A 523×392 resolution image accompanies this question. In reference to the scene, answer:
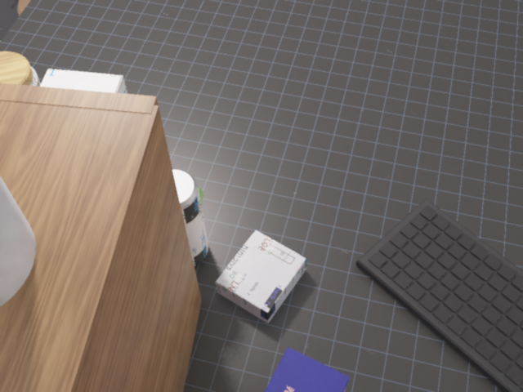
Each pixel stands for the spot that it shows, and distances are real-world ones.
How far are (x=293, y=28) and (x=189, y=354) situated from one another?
0.555 meters

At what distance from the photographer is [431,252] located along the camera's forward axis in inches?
29.49

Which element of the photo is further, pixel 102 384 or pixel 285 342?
pixel 285 342

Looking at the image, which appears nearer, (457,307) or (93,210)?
(93,210)

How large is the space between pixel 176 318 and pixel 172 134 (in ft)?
1.136

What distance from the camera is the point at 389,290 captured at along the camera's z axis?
0.731 m

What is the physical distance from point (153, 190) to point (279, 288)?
0.923ft

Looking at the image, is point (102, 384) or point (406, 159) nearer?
point (102, 384)

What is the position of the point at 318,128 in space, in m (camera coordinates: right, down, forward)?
(0.079, -0.094, 0.884)

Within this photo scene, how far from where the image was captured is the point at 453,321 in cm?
69.9

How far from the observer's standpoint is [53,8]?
1.042m

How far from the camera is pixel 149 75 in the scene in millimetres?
950

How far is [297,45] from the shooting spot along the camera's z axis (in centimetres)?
98.1

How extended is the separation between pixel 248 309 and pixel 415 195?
0.267 m

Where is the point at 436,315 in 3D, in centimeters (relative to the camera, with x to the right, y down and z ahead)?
(19.5, 13.3, 70.4)

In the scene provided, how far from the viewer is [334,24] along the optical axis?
1.006 meters

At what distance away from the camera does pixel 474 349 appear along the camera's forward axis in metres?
0.684
